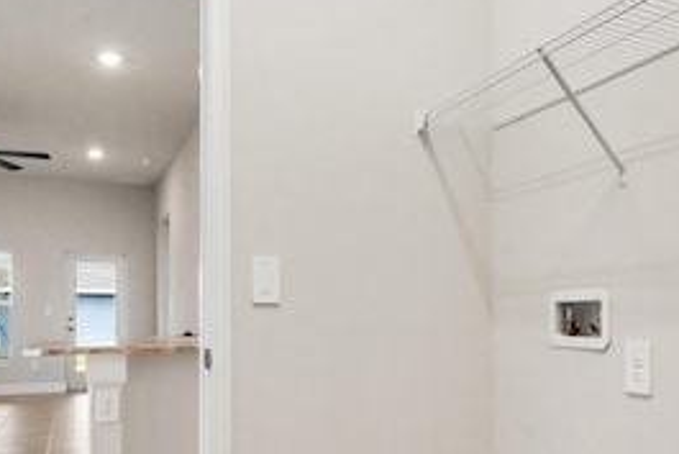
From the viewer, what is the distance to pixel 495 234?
2151mm

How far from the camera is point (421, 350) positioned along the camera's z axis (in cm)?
203

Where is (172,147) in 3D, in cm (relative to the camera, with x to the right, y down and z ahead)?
(-177, -80, 713)

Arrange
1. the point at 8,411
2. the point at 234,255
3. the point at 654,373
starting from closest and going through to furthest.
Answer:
the point at 654,373 → the point at 234,255 → the point at 8,411

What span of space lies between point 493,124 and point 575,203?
495 millimetres

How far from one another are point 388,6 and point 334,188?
63cm

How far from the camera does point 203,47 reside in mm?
1959

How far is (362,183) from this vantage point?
6.65 feet

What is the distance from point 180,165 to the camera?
276 inches

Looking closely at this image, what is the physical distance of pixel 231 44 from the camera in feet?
6.30

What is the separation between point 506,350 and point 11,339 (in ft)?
27.0

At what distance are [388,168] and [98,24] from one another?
2960 millimetres

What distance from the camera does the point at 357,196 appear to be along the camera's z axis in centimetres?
202

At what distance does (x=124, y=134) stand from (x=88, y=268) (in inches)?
128

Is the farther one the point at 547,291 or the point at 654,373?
the point at 547,291

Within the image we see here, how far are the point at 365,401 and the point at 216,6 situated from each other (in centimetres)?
124

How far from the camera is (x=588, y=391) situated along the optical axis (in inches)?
66.9

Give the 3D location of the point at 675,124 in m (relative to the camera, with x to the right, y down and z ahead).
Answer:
(0.81, -0.24, 1.52)

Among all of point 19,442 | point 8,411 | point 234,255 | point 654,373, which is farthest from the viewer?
point 8,411

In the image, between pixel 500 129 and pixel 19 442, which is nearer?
pixel 500 129

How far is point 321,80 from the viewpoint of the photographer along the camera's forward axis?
2.01 m

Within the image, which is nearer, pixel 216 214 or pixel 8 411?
pixel 216 214

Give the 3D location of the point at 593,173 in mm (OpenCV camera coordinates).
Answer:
(709, -140, 1744)
